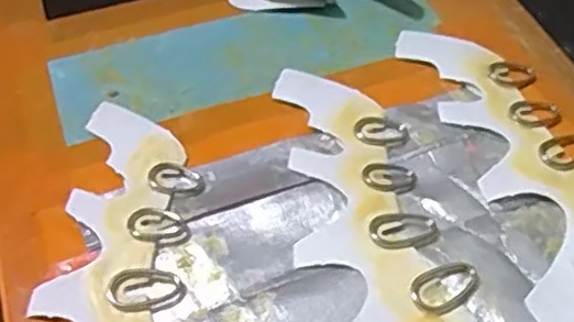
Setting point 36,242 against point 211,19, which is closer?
point 36,242

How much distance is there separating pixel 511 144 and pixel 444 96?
1.96 inches

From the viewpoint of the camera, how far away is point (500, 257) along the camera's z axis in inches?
13.50

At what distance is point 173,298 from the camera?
0.337m

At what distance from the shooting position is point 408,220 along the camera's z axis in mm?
358

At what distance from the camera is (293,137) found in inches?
15.68

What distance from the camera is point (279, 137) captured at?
400mm

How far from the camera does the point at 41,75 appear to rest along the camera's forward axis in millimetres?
437

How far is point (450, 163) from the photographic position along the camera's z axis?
38.4cm

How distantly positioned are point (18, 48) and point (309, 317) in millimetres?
254

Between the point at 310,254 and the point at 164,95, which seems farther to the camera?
the point at 164,95

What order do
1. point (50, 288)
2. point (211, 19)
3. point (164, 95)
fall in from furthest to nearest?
1. point (211, 19)
2. point (164, 95)
3. point (50, 288)

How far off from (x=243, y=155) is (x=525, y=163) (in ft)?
0.483

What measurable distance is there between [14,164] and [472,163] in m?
0.242

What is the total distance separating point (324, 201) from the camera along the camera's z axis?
36.5cm

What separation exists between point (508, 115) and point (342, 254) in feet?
0.427

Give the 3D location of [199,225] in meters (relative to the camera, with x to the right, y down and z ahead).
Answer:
(-0.043, 0.032, 0.360)

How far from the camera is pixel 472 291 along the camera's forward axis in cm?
32.9

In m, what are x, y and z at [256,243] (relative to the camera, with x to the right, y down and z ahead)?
(-0.015, 0.040, 0.355)

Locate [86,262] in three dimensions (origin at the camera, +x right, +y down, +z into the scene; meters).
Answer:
(-0.095, 0.048, 0.348)

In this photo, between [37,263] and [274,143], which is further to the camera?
[274,143]

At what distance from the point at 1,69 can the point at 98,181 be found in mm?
110

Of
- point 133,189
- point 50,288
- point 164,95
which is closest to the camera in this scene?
point 50,288
